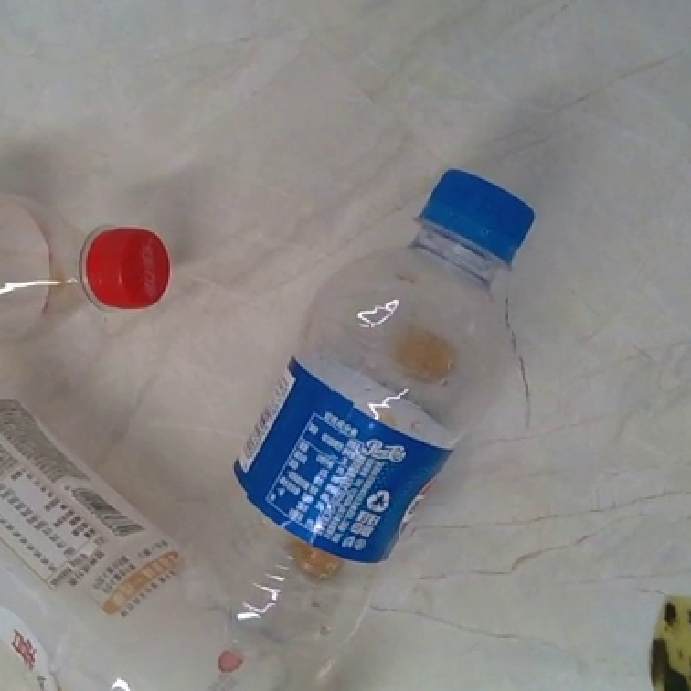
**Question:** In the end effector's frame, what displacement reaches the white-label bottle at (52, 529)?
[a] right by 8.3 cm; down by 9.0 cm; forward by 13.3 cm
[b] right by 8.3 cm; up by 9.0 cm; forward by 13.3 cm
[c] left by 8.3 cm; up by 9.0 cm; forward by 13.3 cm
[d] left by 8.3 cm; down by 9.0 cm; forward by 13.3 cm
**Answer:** [d] left by 8.3 cm; down by 9.0 cm; forward by 13.3 cm

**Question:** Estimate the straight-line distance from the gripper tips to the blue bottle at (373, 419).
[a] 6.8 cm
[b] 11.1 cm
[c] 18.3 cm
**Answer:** [b] 11.1 cm

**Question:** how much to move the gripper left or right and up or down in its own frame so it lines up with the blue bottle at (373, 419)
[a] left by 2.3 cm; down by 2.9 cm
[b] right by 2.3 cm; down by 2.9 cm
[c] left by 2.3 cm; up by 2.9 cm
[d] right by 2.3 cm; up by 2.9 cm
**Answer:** [b] right by 2.3 cm; down by 2.9 cm

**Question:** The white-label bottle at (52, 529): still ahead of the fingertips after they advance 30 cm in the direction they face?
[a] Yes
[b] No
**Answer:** [b] No

